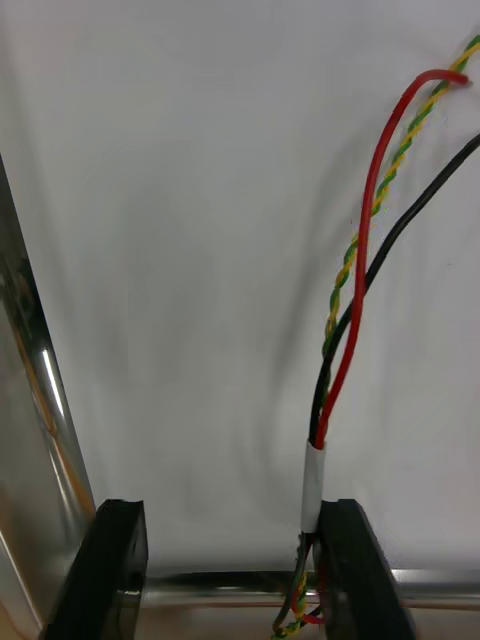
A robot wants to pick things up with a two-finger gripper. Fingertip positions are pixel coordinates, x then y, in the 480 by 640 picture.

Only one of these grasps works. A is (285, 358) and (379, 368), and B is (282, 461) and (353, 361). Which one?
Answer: A

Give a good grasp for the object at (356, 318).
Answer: [[296, 307], [397, 319]]

